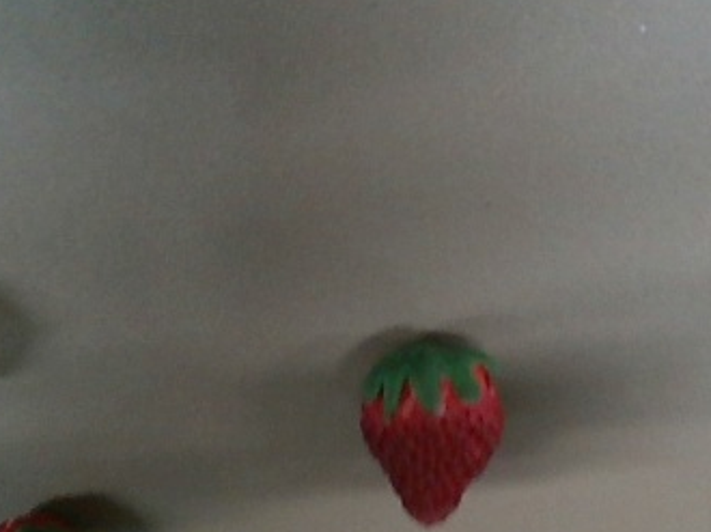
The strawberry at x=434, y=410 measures 3.0 centimeters across.
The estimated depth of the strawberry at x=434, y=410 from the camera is 17.9 centimeters.
